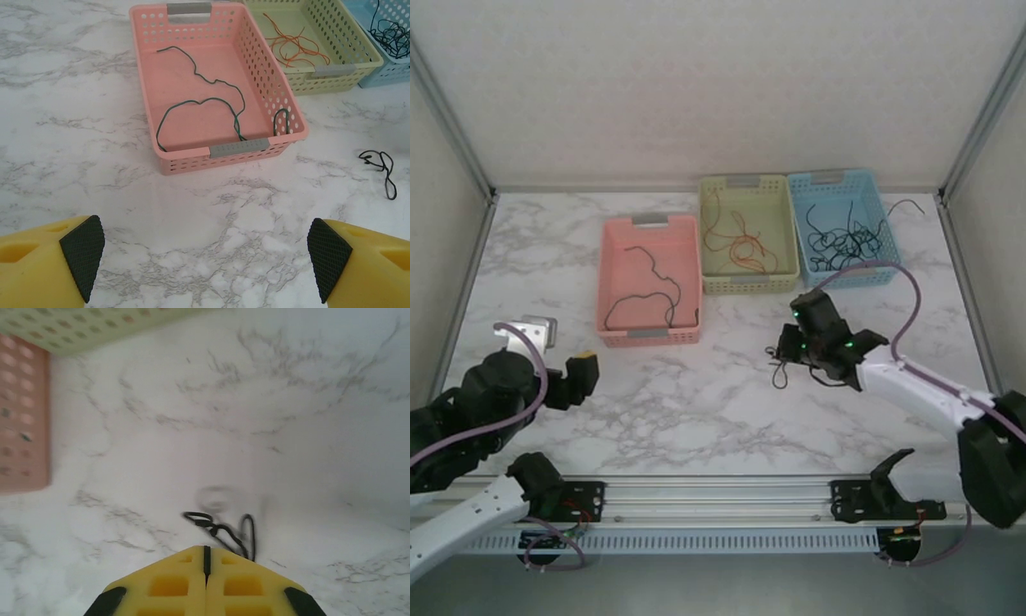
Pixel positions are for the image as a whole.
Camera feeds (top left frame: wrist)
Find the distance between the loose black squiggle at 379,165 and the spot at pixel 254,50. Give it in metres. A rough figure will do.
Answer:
Around 0.29 m.
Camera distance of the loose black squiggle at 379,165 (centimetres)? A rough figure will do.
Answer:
Around 43 cm.
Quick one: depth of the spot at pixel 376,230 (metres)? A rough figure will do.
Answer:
Around 0.37 m.
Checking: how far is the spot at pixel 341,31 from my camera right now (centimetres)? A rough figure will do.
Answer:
Around 50 cm.
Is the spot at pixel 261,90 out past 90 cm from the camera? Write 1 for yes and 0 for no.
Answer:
0
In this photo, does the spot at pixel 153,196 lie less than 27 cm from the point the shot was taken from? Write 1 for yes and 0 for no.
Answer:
0
